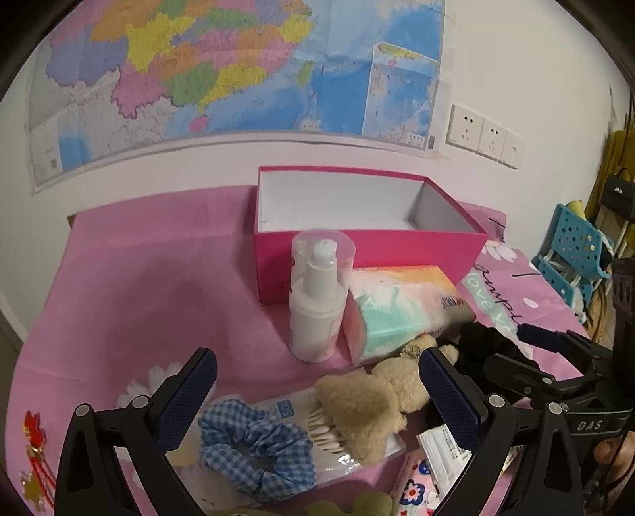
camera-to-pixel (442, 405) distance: 0.079 metres
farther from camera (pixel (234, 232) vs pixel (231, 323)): pixel (234, 232)
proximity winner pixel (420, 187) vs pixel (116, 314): pixel (116, 314)
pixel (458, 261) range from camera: 0.279 metres
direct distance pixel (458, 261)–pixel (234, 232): 0.350 metres
